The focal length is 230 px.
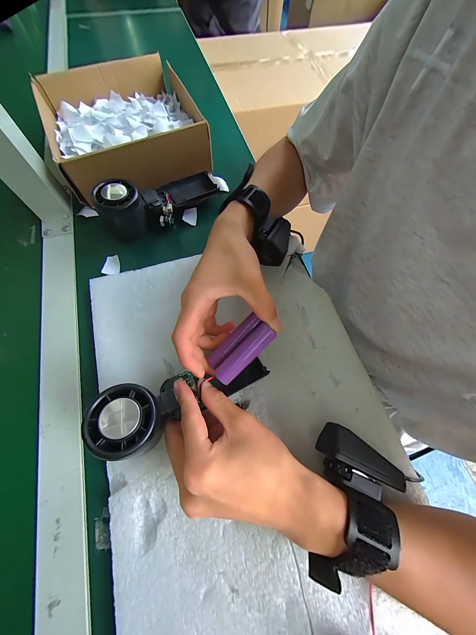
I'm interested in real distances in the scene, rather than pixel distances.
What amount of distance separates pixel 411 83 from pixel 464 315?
0.18 m

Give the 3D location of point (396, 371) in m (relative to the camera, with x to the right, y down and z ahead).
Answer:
(0.168, 0.057, 0.245)

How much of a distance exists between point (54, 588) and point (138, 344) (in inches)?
8.22

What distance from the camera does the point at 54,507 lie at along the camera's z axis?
0.690ft

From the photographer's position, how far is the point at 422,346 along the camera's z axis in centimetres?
20.0

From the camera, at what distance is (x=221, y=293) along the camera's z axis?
0.20 m

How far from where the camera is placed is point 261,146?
0.68 metres

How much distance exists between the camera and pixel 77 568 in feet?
0.65

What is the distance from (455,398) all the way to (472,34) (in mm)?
258

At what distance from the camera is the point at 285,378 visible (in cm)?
25.4

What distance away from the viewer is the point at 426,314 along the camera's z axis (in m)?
0.19

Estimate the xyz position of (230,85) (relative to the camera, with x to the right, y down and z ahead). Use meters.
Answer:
(-0.022, -0.673, 0.672)

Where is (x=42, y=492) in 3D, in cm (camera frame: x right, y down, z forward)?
(-18.2, 16.3, 21.5)

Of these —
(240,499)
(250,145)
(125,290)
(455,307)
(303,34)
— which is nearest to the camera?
(240,499)

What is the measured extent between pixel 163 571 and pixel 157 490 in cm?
5.6

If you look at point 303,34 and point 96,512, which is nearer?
point 96,512

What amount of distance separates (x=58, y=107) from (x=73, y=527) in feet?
1.83

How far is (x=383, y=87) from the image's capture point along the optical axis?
19.7 centimetres

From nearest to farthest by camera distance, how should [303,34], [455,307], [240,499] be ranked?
[240,499]
[455,307]
[303,34]

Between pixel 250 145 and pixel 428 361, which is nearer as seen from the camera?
pixel 428 361

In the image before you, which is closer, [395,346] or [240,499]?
[240,499]

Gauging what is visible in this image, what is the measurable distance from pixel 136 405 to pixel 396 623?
0.27 m

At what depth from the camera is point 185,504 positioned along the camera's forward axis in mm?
156
